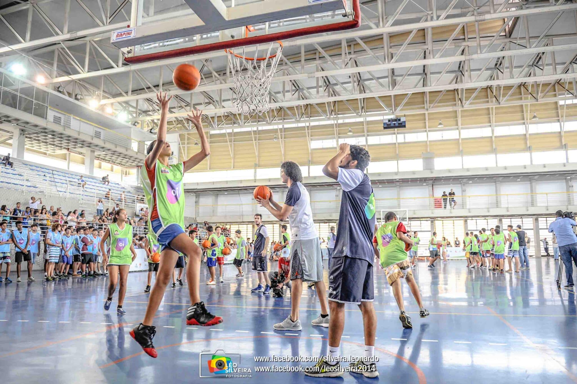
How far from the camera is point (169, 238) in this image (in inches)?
141

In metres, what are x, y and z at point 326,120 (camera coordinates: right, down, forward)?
(2.60, -4.95, 26.92)

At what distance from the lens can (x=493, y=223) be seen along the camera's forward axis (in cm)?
3044

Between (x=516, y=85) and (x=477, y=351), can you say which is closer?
(x=477, y=351)

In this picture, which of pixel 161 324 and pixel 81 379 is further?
pixel 161 324

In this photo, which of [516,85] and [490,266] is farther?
[516,85]

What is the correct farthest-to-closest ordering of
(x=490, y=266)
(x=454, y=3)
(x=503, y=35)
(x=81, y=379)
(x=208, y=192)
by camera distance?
(x=208, y=192) > (x=503, y=35) > (x=490, y=266) > (x=454, y=3) > (x=81, y=379)

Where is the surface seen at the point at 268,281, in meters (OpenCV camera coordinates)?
(-0.58, 2.51, 10.98)

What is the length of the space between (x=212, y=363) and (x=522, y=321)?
493 cm

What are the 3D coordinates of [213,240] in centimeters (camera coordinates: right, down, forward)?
(-219, 141, 1132)

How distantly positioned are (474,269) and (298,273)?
15.9 metres

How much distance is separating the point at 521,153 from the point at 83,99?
31258 mm

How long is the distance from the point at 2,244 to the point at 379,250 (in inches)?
457

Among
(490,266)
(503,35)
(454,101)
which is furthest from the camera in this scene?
(454,101)

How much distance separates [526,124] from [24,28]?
32.0 m

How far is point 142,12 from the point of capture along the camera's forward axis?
19.7 feet

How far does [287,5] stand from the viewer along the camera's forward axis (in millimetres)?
5113

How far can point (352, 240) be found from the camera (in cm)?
366

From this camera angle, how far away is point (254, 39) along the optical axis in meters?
5.84

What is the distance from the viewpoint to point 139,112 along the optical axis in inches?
1150

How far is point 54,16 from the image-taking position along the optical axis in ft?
57.7

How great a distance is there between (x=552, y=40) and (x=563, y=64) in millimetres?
5572

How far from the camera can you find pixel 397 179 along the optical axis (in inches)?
1164
